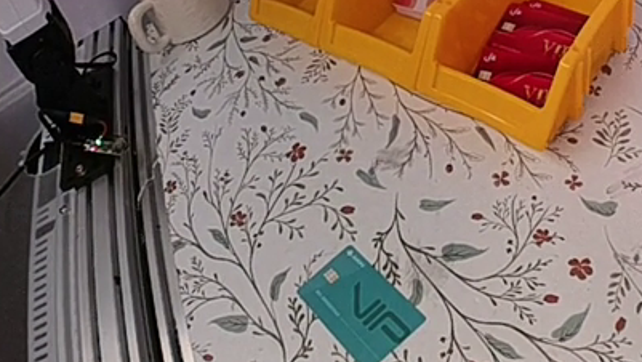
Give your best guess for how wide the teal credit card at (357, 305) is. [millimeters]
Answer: 52 mm, roughly.
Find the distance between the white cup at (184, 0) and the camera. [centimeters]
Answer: Its depth is about 60.4 cm.
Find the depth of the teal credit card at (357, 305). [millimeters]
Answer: It's 366 mm away.
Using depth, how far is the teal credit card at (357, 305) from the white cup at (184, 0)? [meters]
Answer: 0.415 m or so.
